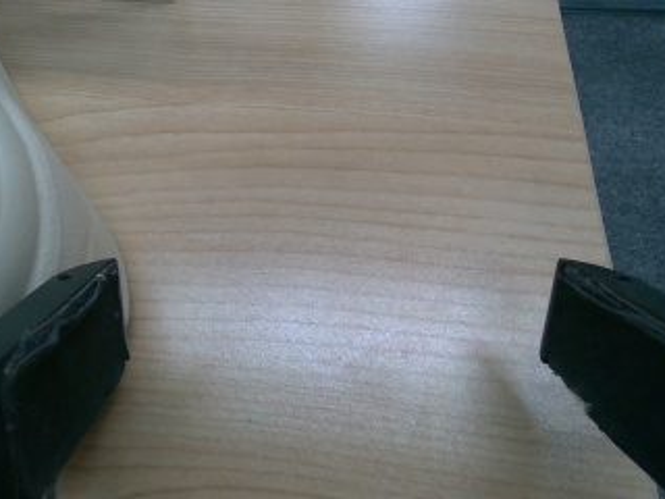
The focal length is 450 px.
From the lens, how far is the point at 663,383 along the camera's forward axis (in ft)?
0.233

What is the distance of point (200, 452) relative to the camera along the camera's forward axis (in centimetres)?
10.5

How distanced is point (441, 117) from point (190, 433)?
125 millimetres

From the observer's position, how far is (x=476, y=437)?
10.9cm

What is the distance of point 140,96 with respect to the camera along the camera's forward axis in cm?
16.1

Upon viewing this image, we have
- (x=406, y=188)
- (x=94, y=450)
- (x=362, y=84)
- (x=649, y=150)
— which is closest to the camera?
(x=94, y=450)

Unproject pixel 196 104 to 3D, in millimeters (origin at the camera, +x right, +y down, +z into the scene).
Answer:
(-49, -52, 159)

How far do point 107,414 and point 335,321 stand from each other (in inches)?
2.46

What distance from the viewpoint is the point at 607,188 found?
1021mm

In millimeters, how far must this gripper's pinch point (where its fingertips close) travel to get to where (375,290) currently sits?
19

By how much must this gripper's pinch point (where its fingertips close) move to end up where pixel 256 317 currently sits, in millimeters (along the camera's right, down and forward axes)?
(-19, 12, 9)

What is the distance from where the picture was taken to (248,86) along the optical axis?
16.4cm

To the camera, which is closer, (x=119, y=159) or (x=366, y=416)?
(x=366, y=416)

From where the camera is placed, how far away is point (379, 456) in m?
0.106

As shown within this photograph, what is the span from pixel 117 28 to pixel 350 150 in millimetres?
117

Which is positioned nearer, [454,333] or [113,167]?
[454,333]

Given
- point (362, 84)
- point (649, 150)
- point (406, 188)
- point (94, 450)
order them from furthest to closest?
point (649, 150) > point (362, 84) > point (406, 188) > point (94, 450)

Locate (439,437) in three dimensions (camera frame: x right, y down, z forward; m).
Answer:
(0.025, 0.044, 0.109)

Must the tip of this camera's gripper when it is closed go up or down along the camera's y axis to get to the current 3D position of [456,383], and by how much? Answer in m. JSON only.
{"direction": "down", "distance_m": 0.027}

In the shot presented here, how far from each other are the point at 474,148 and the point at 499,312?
5.6 cm

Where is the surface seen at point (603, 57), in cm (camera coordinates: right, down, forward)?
(69.4, -49.5, 122.0)

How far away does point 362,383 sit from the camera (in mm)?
114

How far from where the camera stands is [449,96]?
0.162 m

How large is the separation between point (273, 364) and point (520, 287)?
0.070 meters

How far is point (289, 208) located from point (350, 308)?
3.7 centimetres

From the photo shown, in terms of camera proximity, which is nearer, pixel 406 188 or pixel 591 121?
pixel 406 188

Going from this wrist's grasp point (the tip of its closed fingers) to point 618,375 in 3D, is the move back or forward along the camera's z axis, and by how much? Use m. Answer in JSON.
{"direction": "back", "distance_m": 0.034}
